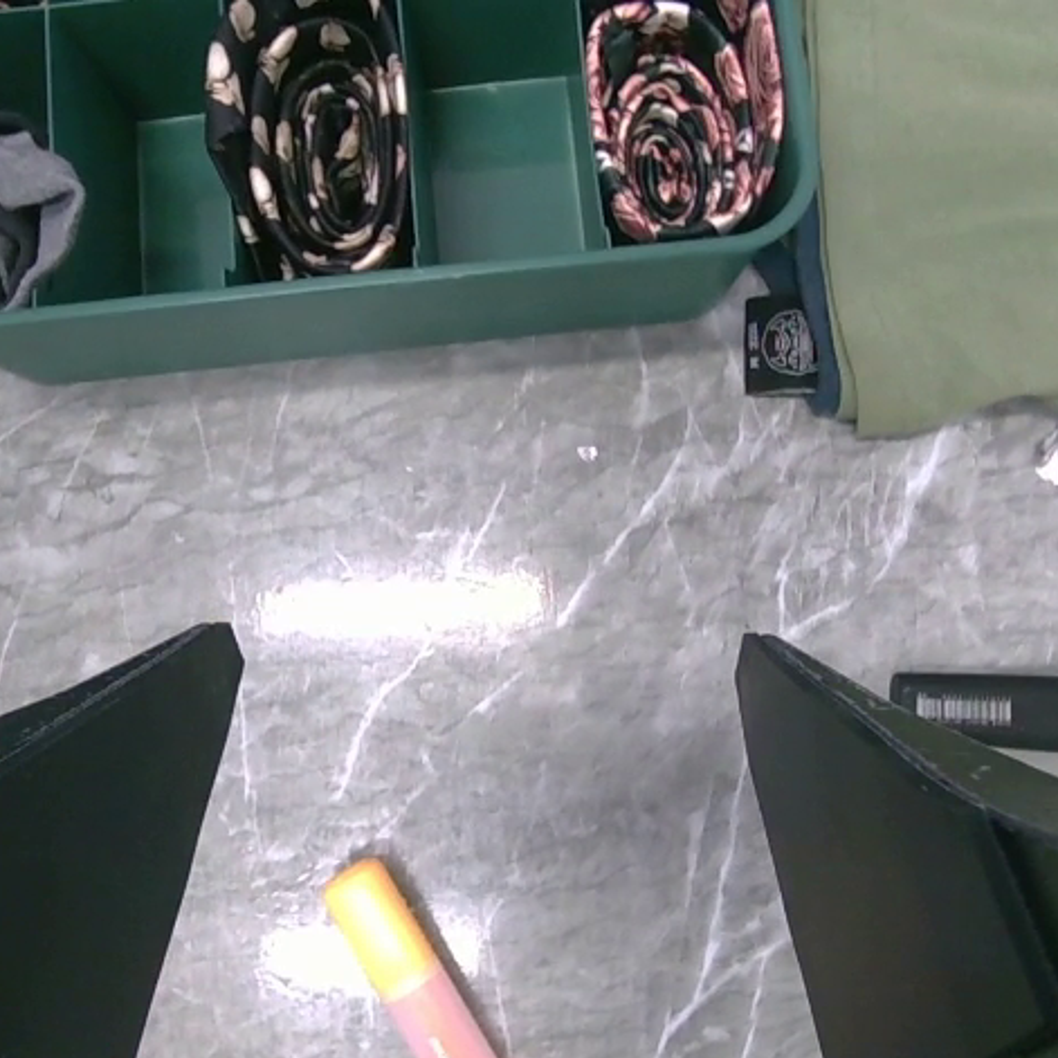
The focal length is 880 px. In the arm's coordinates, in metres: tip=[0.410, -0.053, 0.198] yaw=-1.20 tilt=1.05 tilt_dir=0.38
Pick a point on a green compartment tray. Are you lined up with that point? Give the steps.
Green compartment tray: at (147, 169)
Spot straight below the gripper: (510, 676)
Offset right in the image ≈ -0.152 m
Offset up in the image ≈ 0.202 m
Image right, in the arm's axes = (cos(yaw), sin(yaw)) = (cos(-1.20), sin(-1.20)) = (0.362, -0.932)
Image up, in the arm's axes = (-sin(yaw), cos(yaw)) = (0.932, 0.362)
Move = offset right × image right + offset up × image up = -0.152 × (0.362, -0.932) + 0.202 × (0.932, 0.362) = (0.133, 0.215) m
Target = tip + move = (0.410, -0.053) + (0.133, 0.215) = (0.543, 0.162) m
Distance to move = √(0.133² + 0.215²) = 0.253 m
Lined up (within 0.02 m)? 0.253 ≥ 0.02, so no
